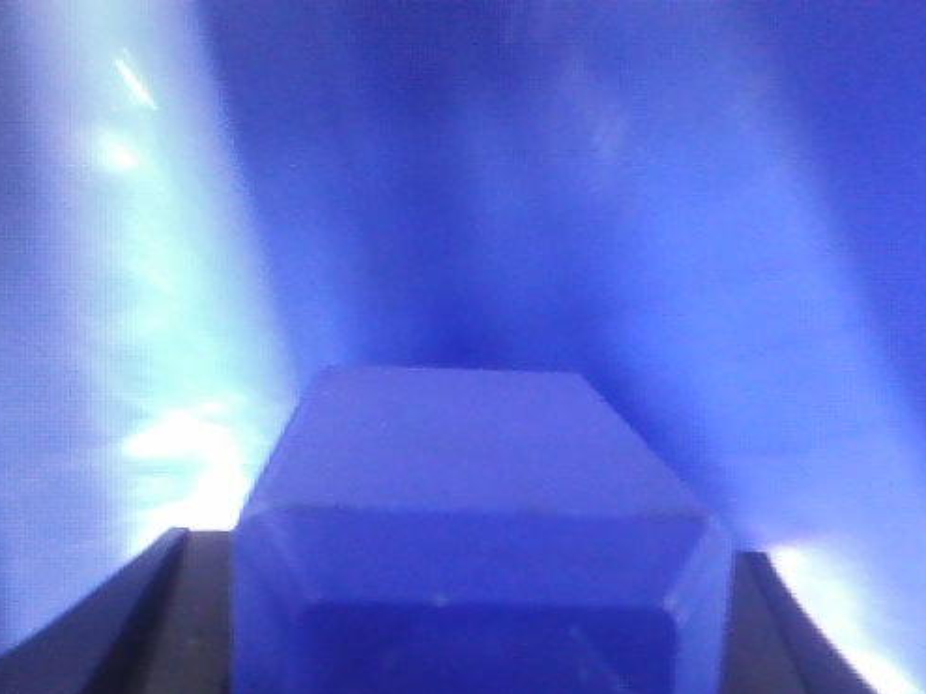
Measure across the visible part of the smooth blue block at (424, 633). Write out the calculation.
Actual size ≈ 4.1 cm
Edge pixels: (236, 633), (721, 633)
Size in pixels = 721 − 236 = 485 px
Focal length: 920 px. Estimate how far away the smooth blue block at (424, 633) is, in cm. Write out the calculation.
Distance from the camera = focal length × actual size / size in pixels = 920 × 4.1 / 485 = 7.8 cm
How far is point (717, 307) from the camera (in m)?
0.284
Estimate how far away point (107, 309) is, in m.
0.275
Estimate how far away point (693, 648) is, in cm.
7.7
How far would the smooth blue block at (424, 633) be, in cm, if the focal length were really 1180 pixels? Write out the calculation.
Distance from the camera = focal length × actual size / size in pixels = 1180 × 4.1 / 485 = 10.0 cm
